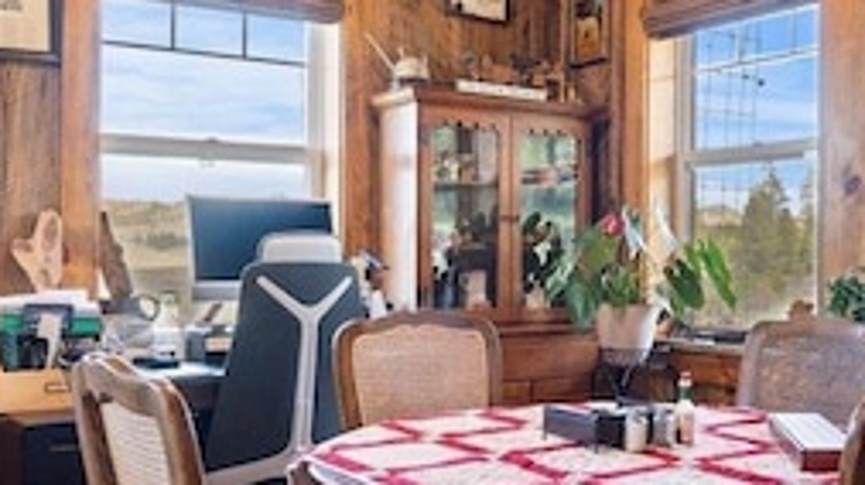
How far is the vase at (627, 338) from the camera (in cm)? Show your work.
Edges: (593, 329), (659, 329)
Real span: about 23.8 cm
Span in the image = 659 - 593 = 66 px
Focal length: about 1070 px
Distance from the camera = focal length * real span / span in the image = 1070 * 23.8 / 66 = 385.8 cm
